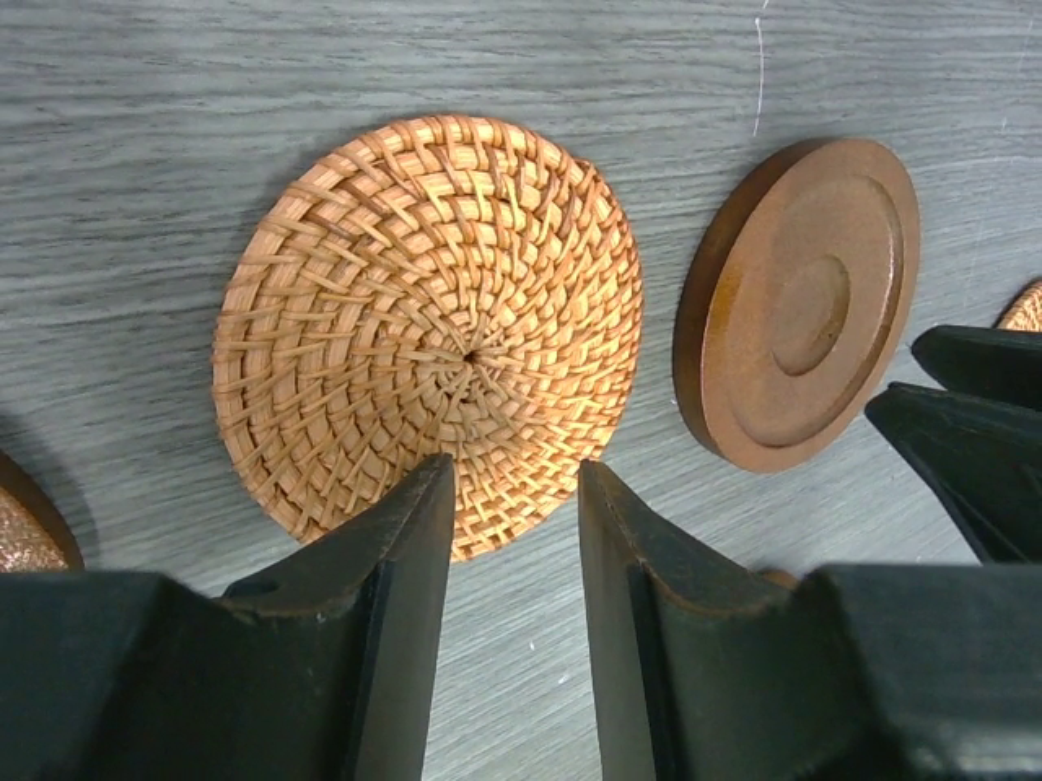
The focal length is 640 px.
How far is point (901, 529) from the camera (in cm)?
32.8
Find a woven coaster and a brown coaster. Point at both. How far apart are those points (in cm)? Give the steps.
Woven coaster: at (435, 296), depth ≈ 13.5 cm
Brown coaster: at (801, 280), depth ≈ 19.8 cm
Gap in the image plane ≈ 10.7 cm
Depth gap = 19.8 − 13.5 = 6.3 cm
Straight-line distance = √(gap in the image plane² + depth gap²) = √(10.7² + 6.3²) = 12.4 cm
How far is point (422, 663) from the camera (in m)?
0.108
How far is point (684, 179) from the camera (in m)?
0.168
